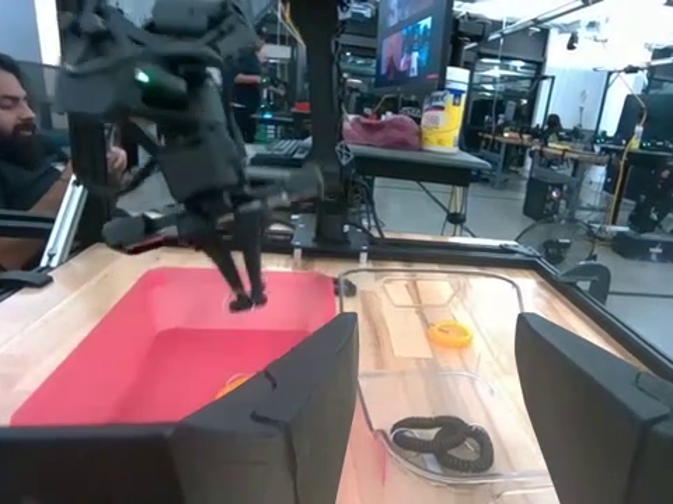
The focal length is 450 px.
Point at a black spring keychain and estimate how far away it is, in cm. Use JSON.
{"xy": [453, 434], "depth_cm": 37.1}
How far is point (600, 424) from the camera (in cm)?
7.0
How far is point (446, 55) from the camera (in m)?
0.999
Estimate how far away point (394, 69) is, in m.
1.262
